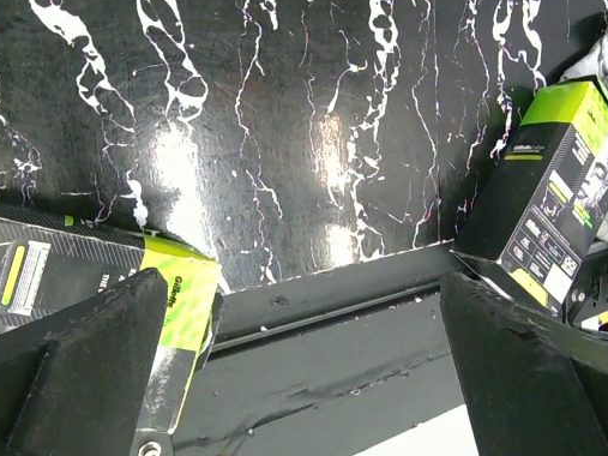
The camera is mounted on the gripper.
Q: How far ahead of your fingertips is the black-and-lime Gillette blister pack at pixel (7,267), counting only the way the gripper faces (mm)?
A: roughly 38 millimeters
Q: For alignment with the black-and-lime Gillette blister pack at pixel (7,267), what lateral step should the arm take (mm)?
A: left 138 millimeters
